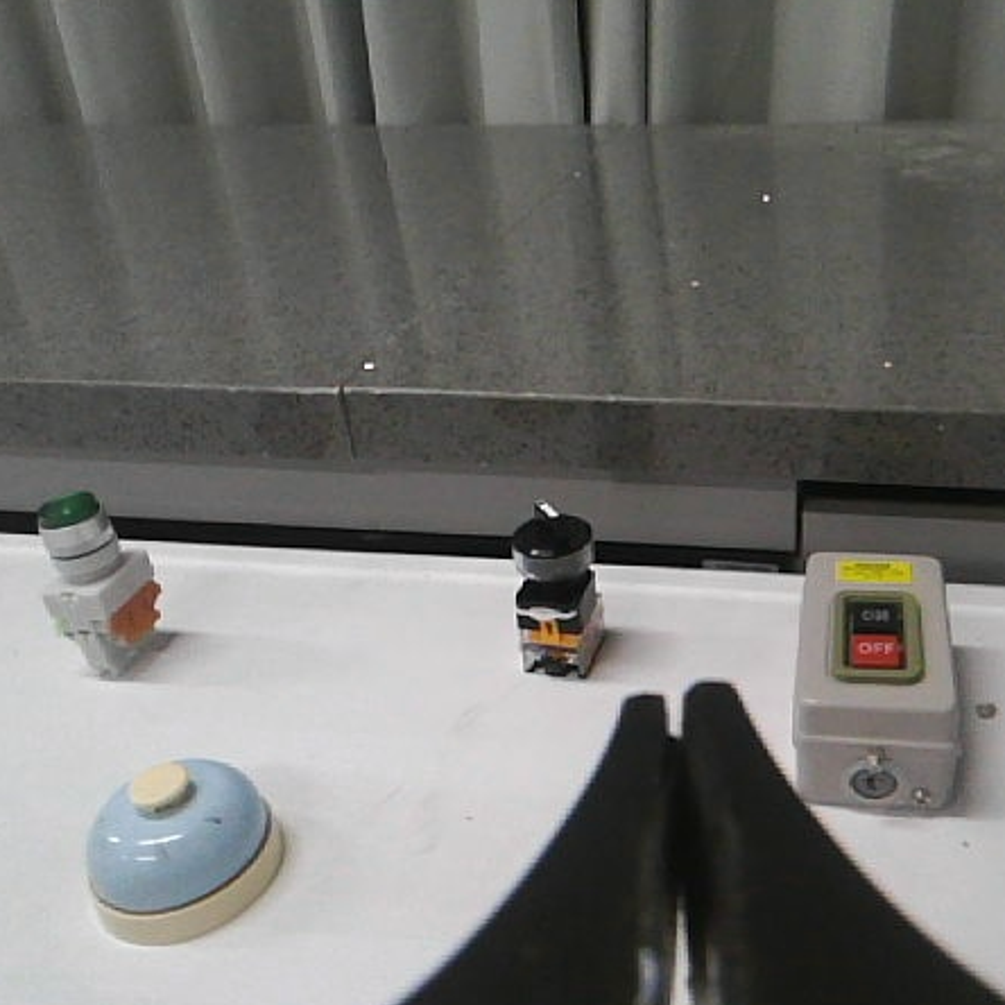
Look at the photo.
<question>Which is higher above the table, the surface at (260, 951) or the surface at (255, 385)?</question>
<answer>The surface at (255, 385)</answer>
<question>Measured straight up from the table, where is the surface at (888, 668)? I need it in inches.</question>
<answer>2.0 inches</answer>
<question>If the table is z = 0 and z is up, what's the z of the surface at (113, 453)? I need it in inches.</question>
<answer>1.9 inches</answer>
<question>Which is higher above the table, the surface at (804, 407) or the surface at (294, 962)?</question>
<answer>The surface at (804, 407)</answer>
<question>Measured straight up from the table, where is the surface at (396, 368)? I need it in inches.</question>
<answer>3.8 inches</answer>
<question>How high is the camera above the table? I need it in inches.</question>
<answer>12.3 inches</answer>
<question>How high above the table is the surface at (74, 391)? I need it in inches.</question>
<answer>3.6 inches</answer>
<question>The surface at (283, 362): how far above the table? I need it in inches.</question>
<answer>3.8 inches</answer>
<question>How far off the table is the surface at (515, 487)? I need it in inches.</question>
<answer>1.6 inches</answer>
